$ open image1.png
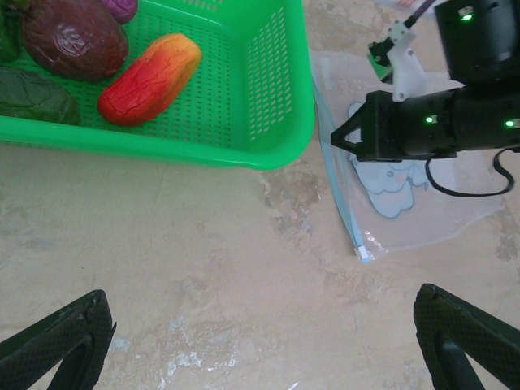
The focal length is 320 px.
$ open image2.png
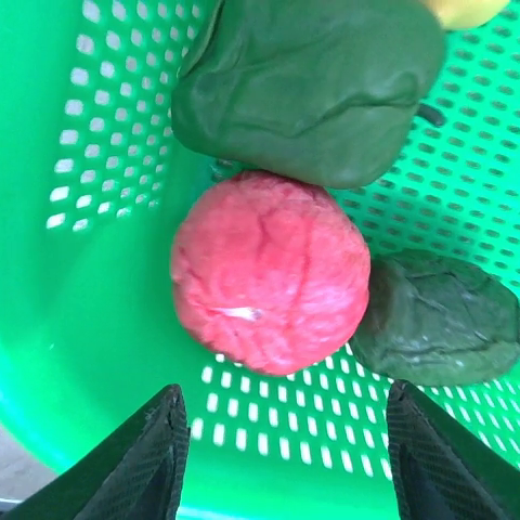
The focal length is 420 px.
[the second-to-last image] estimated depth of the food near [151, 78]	29.0cm.
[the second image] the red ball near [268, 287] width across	6.6cm.
